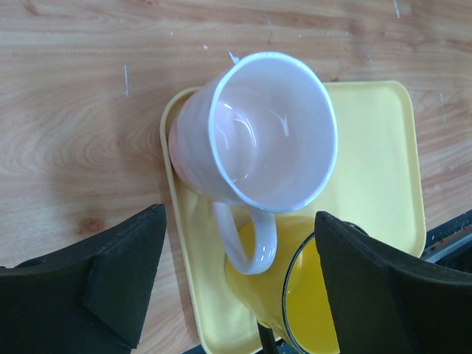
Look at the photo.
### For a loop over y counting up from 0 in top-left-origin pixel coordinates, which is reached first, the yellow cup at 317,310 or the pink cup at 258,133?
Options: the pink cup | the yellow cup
the pink cup

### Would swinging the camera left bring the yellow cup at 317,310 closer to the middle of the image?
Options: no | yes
no

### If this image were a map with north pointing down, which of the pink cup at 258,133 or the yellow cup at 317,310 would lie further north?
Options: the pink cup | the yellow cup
the yellow cup

